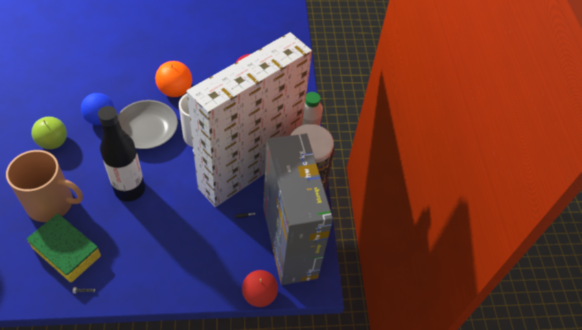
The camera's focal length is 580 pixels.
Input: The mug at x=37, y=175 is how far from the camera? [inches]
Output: 44 inches
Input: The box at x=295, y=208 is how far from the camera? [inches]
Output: 35 inches
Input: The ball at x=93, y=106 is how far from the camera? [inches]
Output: 46 inches
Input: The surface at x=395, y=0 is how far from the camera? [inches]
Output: 58 inches
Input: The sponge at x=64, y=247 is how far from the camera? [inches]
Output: 40 inches
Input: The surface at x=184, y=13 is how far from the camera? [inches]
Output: 57 inches
